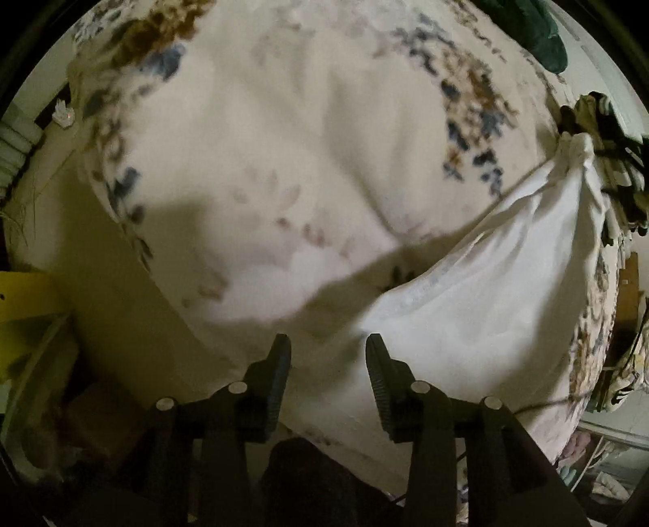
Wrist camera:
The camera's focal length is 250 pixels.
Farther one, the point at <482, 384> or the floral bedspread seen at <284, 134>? the point at <482, 384>
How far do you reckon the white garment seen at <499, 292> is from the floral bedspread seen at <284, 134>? 16.3 centimeters
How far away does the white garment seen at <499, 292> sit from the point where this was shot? 13.5 centimeters
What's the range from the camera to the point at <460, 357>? 13.7 centimeters
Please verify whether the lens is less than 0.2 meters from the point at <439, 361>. yes
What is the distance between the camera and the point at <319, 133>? 11.9 centimeters
